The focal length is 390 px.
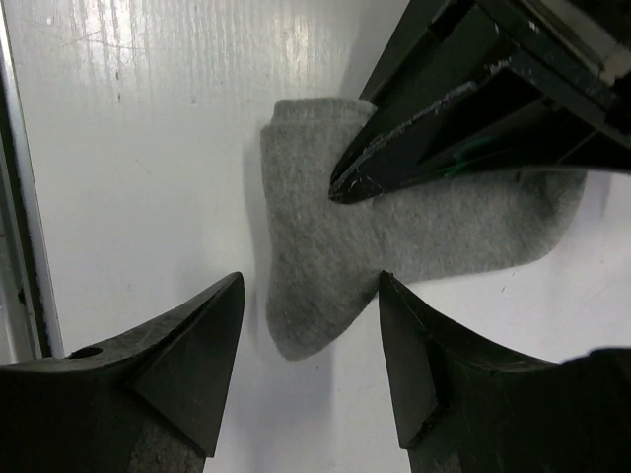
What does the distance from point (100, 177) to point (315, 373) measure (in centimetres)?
13.2

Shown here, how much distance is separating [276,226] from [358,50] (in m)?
0.083

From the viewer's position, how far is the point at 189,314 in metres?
0.101

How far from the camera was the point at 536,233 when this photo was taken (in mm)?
207

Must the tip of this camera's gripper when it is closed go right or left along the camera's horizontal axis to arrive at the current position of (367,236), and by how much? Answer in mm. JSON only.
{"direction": "right", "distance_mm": 25}

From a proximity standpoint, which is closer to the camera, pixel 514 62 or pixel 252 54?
pixel 514 62

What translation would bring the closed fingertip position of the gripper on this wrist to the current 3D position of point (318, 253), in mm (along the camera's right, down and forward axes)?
(3, -10, 18)

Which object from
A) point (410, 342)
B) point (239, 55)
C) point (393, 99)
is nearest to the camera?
point (410, 342)

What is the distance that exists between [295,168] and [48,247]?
0.103 m

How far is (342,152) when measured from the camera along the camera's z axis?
0.158m

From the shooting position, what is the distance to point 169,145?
155 millimetres

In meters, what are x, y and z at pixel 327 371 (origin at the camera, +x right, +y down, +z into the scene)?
(0.002, 0.069, 0.196)

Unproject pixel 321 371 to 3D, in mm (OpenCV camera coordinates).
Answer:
(-1, 69, 195)

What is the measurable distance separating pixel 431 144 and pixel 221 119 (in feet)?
0.276

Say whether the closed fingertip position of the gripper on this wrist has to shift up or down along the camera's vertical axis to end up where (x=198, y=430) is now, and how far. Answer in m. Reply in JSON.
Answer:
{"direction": "down", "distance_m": 0.032}

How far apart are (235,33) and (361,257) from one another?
4.19 inches

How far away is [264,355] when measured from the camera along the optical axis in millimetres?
186

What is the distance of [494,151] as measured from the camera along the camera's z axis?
0.475ft

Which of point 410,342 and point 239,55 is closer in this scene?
point 410,342

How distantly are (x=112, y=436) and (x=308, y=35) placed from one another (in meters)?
0.153

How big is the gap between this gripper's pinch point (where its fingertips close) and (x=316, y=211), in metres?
0.032

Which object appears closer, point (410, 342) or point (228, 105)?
point (410, 342)

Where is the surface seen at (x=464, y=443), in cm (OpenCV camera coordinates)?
(2.3, 3.4, 6.3)

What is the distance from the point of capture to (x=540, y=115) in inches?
5.12

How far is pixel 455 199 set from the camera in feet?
0.621

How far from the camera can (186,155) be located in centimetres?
15.7

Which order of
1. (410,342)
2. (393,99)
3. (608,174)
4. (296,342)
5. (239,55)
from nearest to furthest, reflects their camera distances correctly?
(410,342), (393,99), (239,55), (296,342), (608,174)
